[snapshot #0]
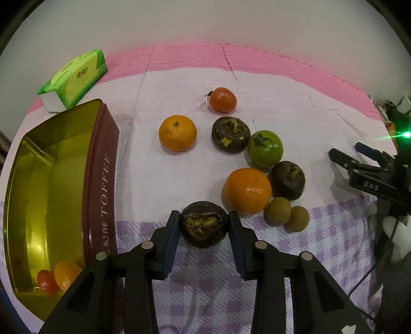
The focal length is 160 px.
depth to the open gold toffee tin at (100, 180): 115 mm
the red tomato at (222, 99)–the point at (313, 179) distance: 146 mm
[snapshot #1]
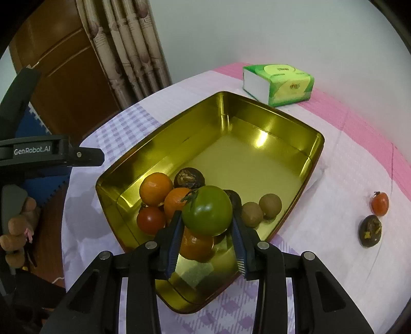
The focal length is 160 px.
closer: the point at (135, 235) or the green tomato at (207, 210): the green tomato at (207, 210)
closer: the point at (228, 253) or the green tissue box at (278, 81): the point at (228, 253)
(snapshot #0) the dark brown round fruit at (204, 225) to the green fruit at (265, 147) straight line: 87 mm
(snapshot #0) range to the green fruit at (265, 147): 136 mm
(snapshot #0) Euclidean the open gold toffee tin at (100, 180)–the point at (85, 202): 31 mm
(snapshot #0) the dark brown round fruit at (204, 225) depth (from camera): 105 mm
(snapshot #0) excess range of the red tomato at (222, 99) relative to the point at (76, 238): 55 mm
